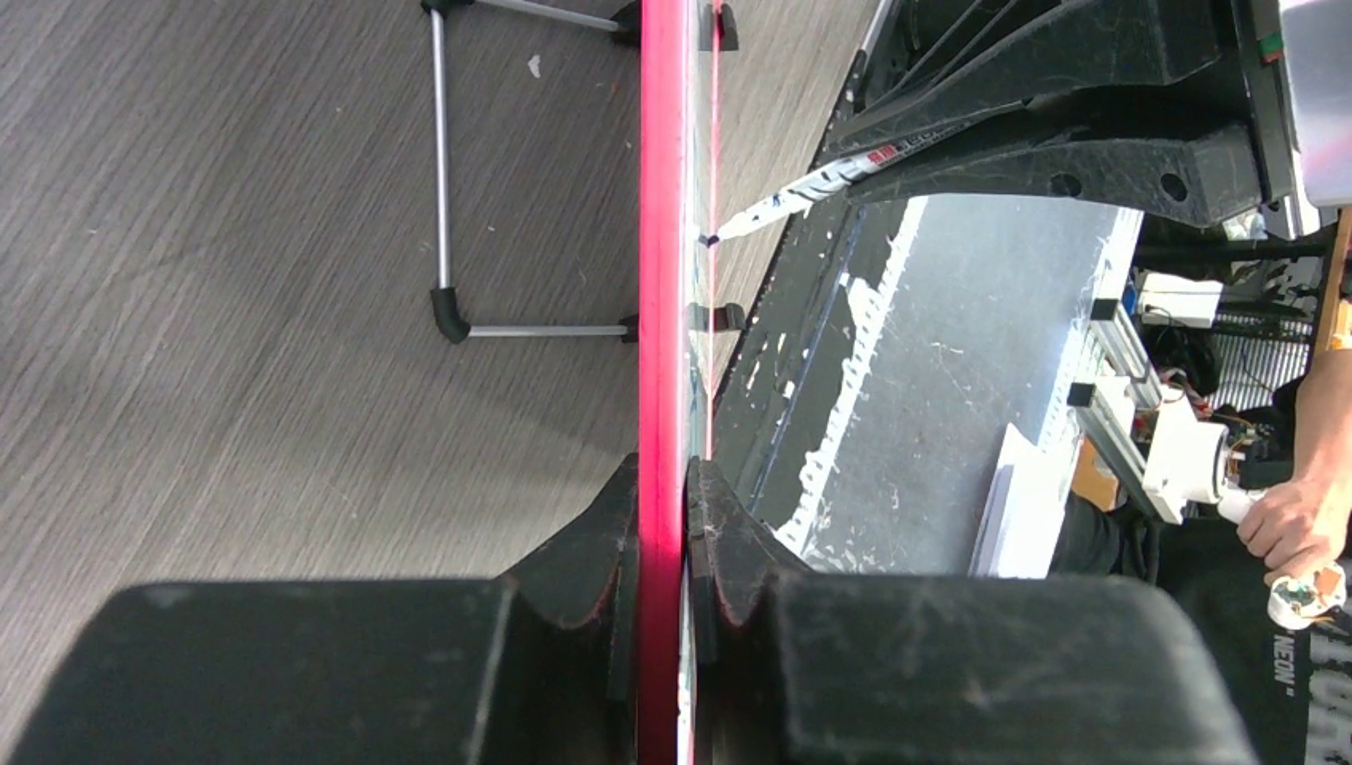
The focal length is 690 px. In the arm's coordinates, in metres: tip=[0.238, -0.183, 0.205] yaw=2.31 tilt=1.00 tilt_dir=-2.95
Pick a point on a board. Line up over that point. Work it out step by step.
Board: at (678, 123)
Going straight down, the gripper lands at: (387, 404)
Offset right in the image ≈ -0.032 m, after correcting for the viewing angle (in raw pixels, the point is right of the landing spot)
Offset up in the image ≈ 0.057 m
Image right, in the arm's axes = (cos(yaw), sin(yaw)) = (cos(2.31), sin(2.31)) = (-0.674, 0.739)
Image up, in the arm's axes = (-sin(yaw), cos(yaw)) = (-0.739, -0.674)
Move = offset right × image right + offset up × image up = -0.032 × (-0.674, 0.739) + 0.057 × (-0.739, -0.674) = (-0.021, -0.062) m
New position = tip + move = (0.238, -0.183) + (-0.021, -0.062) = (0.217, -0.245) m
Distance to move = √((-0.021)² + (-0.062)²) = 0.065 m
Lined up already (within 0.02 m)? 0.065 ≥ 0.02, so no
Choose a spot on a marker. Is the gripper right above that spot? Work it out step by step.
Marker: at (847, 171)
Going straight down, the gripper lands at: (387, 404)
Offset right in the image ≈ 0.107 m
Offset up in the image ≈ 0.086 m
Image right, in the arm's axes = (cos(yaw), sin(yaw)) = (cos(2.31), sin(2.31)) = (-0.674, 0.739)
Image up, in the arm's axes = (-sin(yaw), cos(yaw)) = (-0.739, -0.674)
Move = offset right × image right + offset up × image up = 0.107 × (-0.674, 0.739) + 0.086 × (-0.739, -0.674) = (-0.136, 0.021) m
New position = tip + move = (0.238, -0.183) + (-0.136, 0.021) = (0.102, -0.162) m
Distance to move = √((-0.136)² + 0.021²) = 0.138 m
Lined up (within 0.02 m)? 0.138 ≥ 0.02, so no
